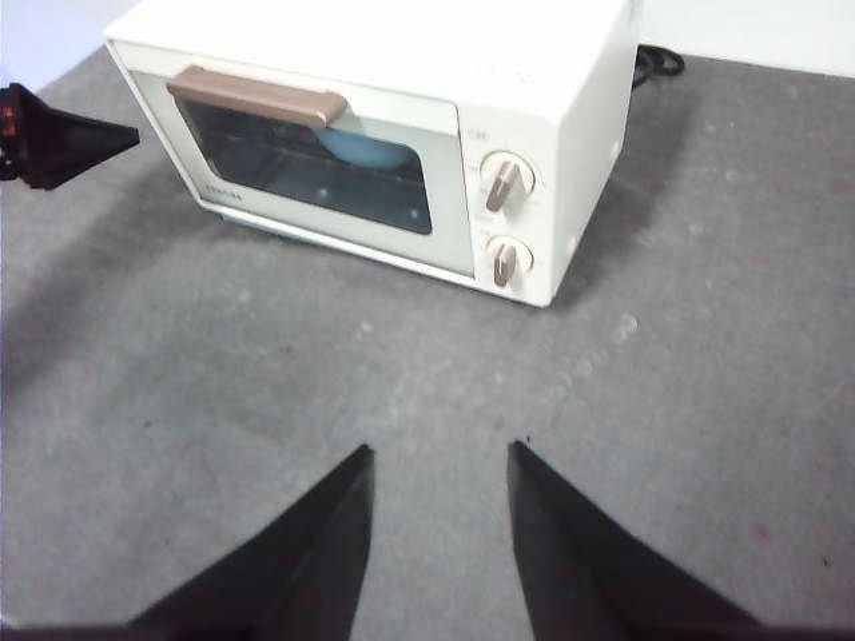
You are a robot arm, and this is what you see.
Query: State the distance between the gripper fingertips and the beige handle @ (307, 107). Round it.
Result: 32 cm
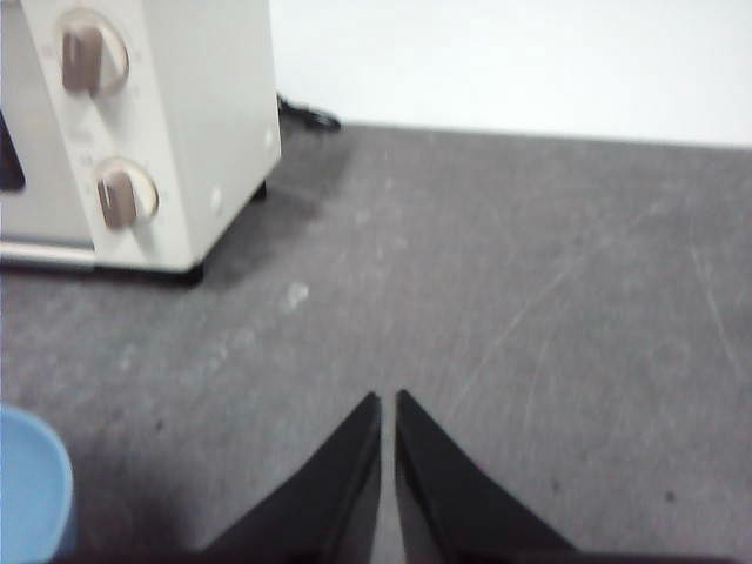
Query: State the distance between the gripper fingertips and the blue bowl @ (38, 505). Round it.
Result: 16 cm
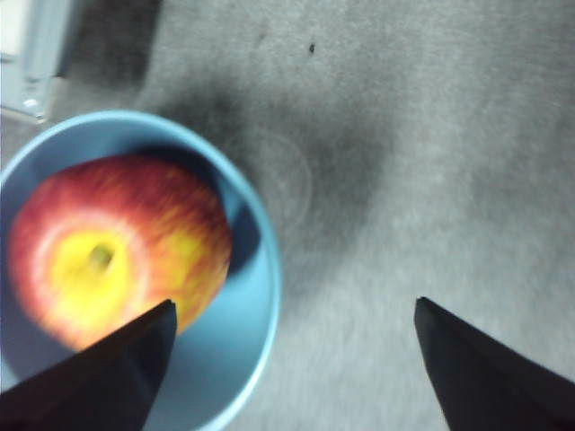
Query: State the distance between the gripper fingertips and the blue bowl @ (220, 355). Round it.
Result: 6 cm
